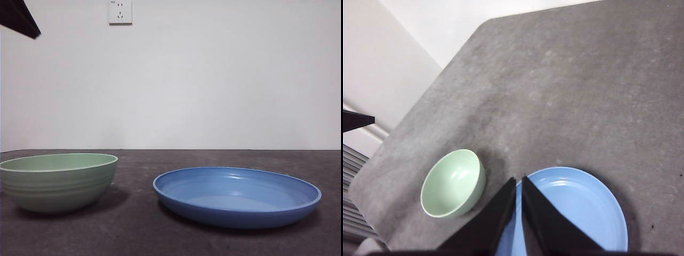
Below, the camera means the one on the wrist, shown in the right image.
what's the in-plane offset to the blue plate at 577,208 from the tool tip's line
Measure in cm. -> 9.0 cm right; 17.5 cm down
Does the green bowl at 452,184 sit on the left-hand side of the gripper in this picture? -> yep
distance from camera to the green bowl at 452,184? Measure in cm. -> 50.9 cm
